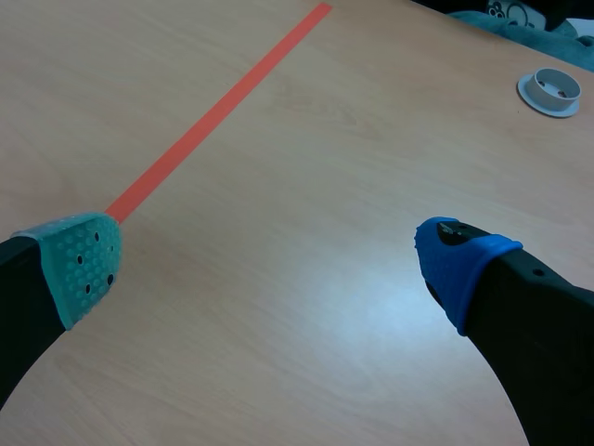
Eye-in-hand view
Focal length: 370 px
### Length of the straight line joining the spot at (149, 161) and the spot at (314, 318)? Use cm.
21.9 cm

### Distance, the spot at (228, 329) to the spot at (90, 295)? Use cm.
19.6 cm

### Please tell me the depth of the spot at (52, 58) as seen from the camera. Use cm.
41.1 cm

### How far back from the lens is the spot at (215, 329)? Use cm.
28.4 cm

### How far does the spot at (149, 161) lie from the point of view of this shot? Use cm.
35.6 cm

